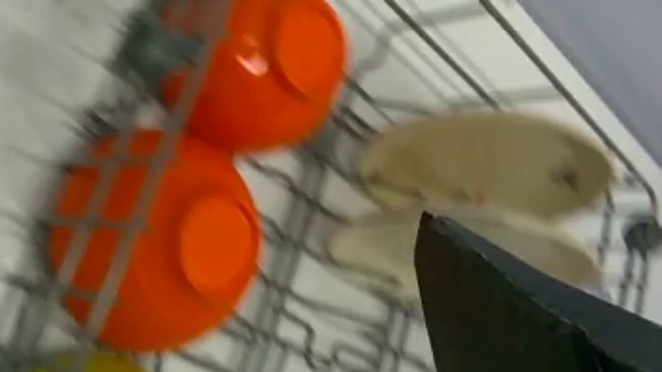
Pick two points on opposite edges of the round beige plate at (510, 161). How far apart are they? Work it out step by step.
True size ≈ 14.6 cm
Opposite edges: (361, 155), (611, 170)
Apparent size = sqrt((611 - 361)^2 + (170 - 155)^2) = 250 px
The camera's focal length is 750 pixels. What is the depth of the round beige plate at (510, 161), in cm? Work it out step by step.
Depth = focal length * true size / apparent size = 750 * 14.6 / 250 = 43.8 cm
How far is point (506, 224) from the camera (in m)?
0.391
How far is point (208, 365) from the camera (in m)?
0.405
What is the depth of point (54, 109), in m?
0.359
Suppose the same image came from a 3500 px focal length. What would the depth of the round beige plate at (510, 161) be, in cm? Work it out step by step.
Depth = focal length * true size / apparent size = 3500 * 14.6 / 250 = 204.4 cm
